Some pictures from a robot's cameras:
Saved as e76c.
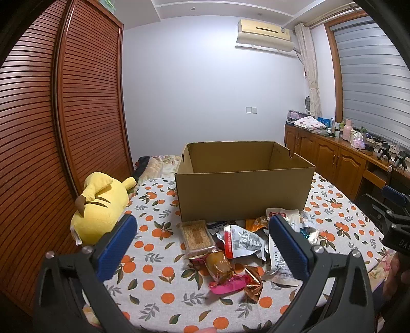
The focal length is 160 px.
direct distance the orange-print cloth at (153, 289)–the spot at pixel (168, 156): 139.4 cm.
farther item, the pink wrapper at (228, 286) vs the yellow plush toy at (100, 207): The yellow plush toy.
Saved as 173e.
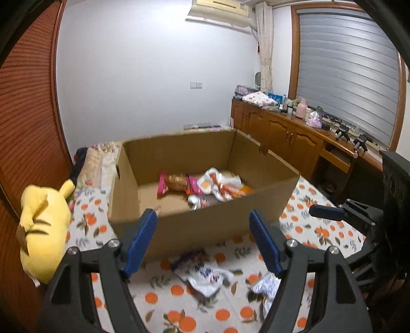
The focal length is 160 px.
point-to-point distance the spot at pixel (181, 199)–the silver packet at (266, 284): 25.8 cm.
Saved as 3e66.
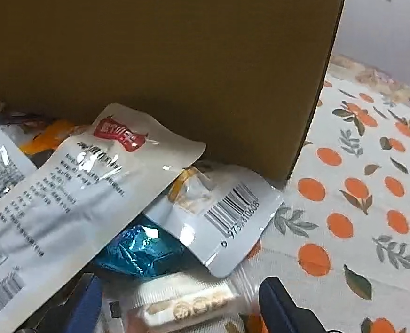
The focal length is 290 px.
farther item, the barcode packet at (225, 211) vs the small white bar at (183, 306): The barcode packet.
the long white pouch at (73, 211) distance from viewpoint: 11.8 cm.
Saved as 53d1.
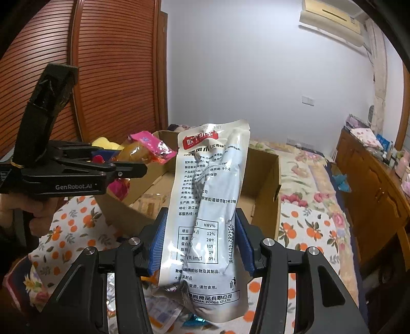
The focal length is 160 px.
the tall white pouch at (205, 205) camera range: 10.2 cm.
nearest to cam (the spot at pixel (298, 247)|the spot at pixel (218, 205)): The spot at pixel (218, 205).
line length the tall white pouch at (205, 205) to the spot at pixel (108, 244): 26.9 cm.
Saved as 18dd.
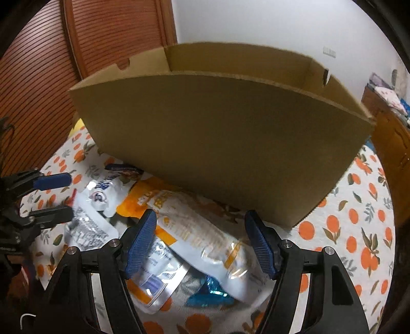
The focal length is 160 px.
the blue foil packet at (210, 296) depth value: 8.7 cm.
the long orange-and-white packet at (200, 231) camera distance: 11.0 cm.
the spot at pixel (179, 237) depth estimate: 11.0 cm.
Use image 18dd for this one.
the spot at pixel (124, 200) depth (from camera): 15.2 cm.
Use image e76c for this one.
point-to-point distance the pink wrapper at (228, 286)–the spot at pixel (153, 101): 226.5 cm.
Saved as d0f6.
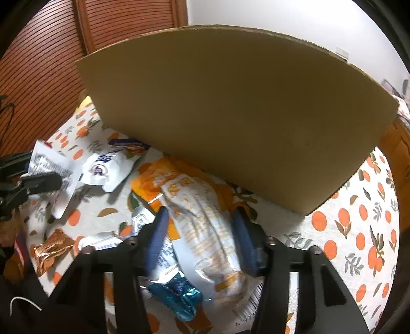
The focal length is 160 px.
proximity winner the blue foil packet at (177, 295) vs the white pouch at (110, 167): The blue foil packet.
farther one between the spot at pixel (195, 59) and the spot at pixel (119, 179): The spot at pixel (119, 179).
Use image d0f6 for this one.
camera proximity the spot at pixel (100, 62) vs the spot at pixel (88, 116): The spot at pixel (100, 62).
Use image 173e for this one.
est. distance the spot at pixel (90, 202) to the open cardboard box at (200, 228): 31.0 cm.
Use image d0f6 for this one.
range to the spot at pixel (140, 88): 10.6 cm.
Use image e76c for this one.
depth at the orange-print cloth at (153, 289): 18.7 cm.
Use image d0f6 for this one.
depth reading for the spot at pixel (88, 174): 13.5 cm.
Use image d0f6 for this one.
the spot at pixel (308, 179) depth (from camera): 8.6 cm.
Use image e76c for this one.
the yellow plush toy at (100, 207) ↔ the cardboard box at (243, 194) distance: 49.3 cm.
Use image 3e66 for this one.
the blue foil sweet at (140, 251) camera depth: 12.1 cm.
